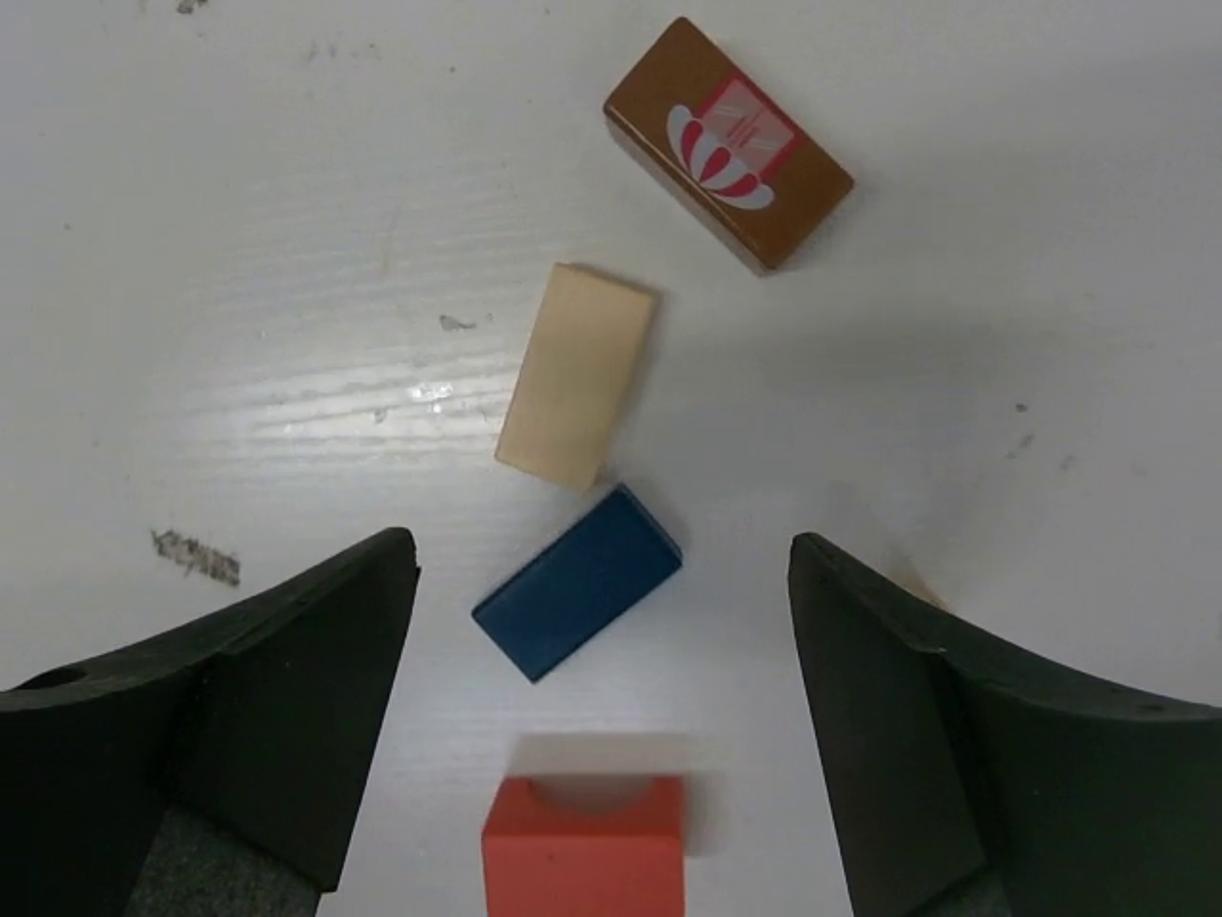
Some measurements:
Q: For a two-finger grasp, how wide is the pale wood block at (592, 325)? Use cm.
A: 3.1 centimetres
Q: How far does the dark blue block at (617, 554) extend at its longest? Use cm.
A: 6.0 centimetres
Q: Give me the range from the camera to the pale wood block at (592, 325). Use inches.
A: 8.2 inches
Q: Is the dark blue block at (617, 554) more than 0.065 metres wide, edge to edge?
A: nope
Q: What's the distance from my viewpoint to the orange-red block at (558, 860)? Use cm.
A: 21.7 centimetres
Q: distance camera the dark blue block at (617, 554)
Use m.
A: 0.218 metres
